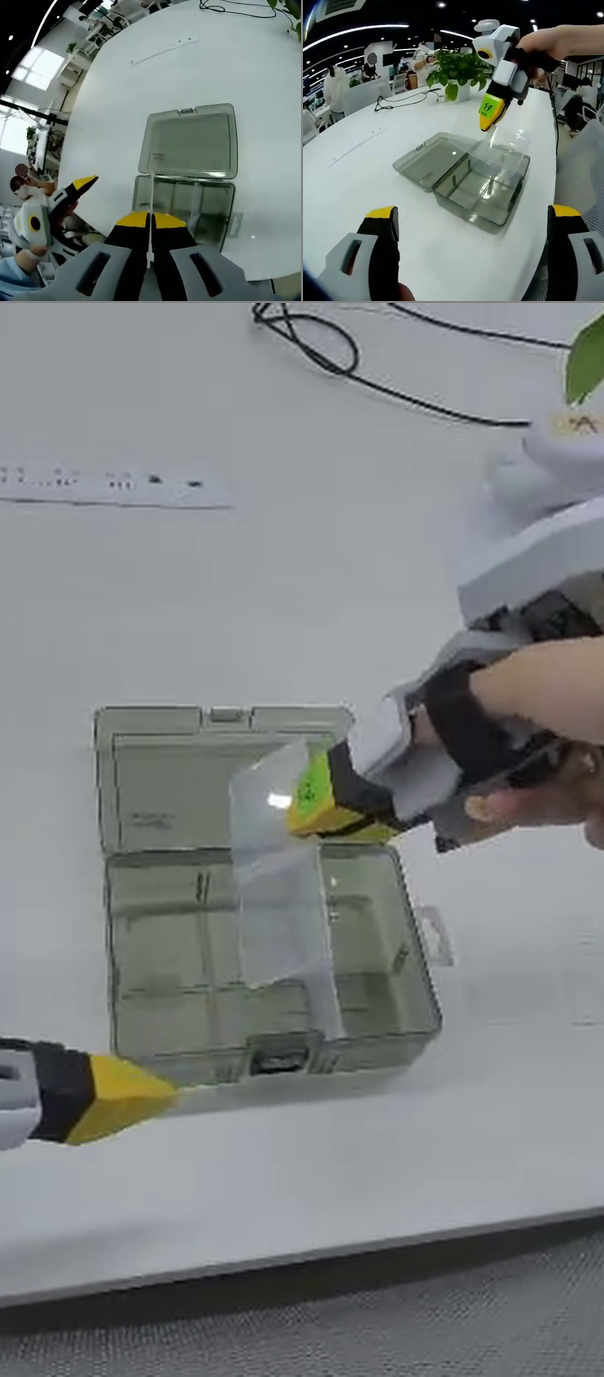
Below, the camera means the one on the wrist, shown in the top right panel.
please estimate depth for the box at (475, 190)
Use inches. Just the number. 9.1
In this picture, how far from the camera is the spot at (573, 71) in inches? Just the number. 106.2
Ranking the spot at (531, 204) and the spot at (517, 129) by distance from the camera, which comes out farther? spot at (517, 129)
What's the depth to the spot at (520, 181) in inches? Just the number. 7.4
